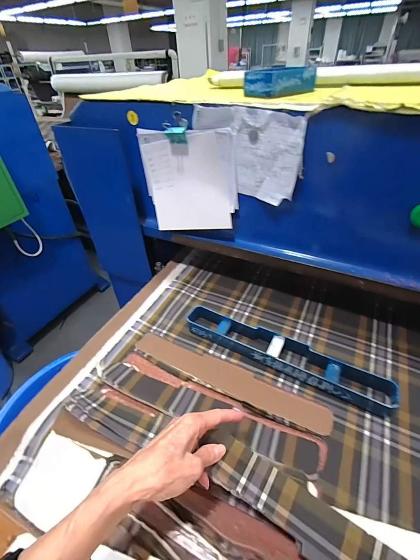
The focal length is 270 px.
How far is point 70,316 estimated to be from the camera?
1.943 m

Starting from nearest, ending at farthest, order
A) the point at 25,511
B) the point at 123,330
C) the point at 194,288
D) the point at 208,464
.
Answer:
the point at 208,464 → the point at 25,511 → the point at 123,330 → the point at 194,288

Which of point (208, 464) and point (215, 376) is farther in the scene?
point (215, 376)

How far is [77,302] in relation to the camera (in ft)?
6.425

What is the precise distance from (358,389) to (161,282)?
18.32 inches

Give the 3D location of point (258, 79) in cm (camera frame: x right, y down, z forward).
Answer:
(7.9, -32.3, 44.2)

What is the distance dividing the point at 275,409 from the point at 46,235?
64.27 inches

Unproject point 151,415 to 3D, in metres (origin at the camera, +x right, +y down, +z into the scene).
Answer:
(-0.093, 0.216, 0.435)

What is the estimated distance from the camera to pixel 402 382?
1.496ft

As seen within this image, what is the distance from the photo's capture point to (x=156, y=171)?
59.8 cm

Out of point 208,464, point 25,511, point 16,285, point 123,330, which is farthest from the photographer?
point 16,285

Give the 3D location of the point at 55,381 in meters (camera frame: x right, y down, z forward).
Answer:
(-0.279, 0.183, 0.495)

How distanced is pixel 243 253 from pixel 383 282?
26.9cm

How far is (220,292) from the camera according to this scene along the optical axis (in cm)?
64.0

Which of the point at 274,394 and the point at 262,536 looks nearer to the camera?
the point at 262,536

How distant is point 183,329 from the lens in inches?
22.42

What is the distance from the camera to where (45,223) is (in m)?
1.575

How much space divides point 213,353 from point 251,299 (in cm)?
16.4

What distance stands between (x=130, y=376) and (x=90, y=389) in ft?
0.228

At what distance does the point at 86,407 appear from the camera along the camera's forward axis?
1.414 ft

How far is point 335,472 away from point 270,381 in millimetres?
148

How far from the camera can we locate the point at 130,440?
40.3cm

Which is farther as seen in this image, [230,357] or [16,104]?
[16,104]
